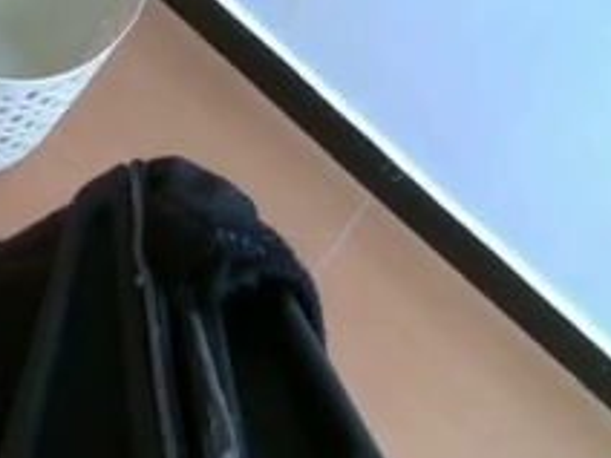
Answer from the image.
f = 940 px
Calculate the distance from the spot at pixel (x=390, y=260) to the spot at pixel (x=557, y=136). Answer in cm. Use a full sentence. Measured in 3D, the distance from the spot at pixel (x=390, y=260) to the spot at pixel (x=557, y=136) is 35.8 cm.
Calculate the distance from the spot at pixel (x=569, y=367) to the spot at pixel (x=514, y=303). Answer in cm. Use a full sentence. Measured in 3D, the distance from the spot at pixel (x=569, y=367) to the spot at pixel (x=514, y=303) is 15.0 cm.
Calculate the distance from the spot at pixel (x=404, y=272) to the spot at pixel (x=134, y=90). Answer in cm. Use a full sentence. Measured in 3D, the distance from the spot at pixel (x=404, y=272) to the spot at pixel (x=134, y=90) is 58.5 cm.
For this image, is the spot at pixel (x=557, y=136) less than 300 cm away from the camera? yes
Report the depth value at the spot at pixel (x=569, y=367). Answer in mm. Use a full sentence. From the lens, the spot at pixel (x=569, y=367) is about 1824 mm away.
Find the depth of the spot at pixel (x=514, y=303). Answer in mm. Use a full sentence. Seen from the camera, the spot at pixel (x=514, y=303) lies at a depth of 1803 mm.
